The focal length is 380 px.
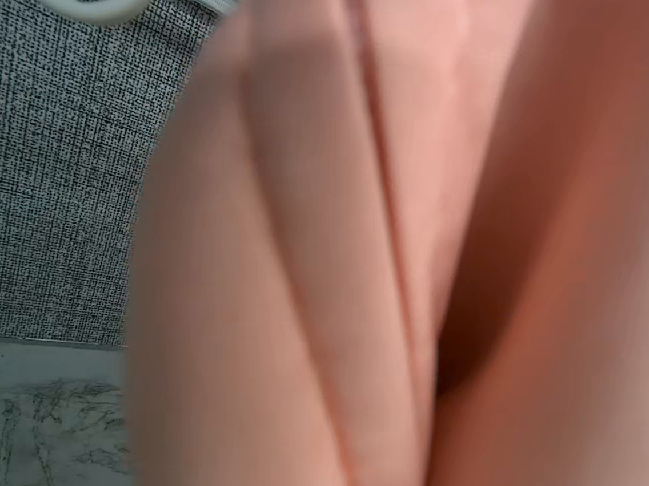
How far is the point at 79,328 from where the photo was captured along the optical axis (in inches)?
24.12

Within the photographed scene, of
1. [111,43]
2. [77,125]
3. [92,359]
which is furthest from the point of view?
[92,359]

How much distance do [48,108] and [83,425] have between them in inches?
13.23

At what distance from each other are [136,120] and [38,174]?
0.404ft

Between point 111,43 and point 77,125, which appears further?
point 77,125

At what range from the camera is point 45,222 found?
54.7cm

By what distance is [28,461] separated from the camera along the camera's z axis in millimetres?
449

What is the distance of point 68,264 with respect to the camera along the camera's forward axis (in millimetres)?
579

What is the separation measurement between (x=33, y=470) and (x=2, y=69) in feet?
1.25

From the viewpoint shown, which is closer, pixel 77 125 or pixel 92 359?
pixel 77 125

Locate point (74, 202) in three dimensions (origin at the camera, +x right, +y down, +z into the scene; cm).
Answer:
(-29.8, -4.3, 54.5)

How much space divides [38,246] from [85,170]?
11.5cm

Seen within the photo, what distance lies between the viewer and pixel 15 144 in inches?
19.56

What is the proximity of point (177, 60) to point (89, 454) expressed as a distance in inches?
16.93

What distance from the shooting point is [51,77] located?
18.62 inches

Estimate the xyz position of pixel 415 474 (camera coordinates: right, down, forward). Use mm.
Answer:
(15, 35, 57)

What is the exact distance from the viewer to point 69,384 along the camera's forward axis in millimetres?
534

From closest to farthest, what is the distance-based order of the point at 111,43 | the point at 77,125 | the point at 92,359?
the point at 111,43
the point at 77,125
the point at 92,359

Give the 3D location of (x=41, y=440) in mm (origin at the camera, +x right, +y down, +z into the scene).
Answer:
(-300, 203, 471)

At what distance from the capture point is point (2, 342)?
0.55 m

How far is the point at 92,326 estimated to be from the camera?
2.027 ft

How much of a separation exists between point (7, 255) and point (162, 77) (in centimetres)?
28.4
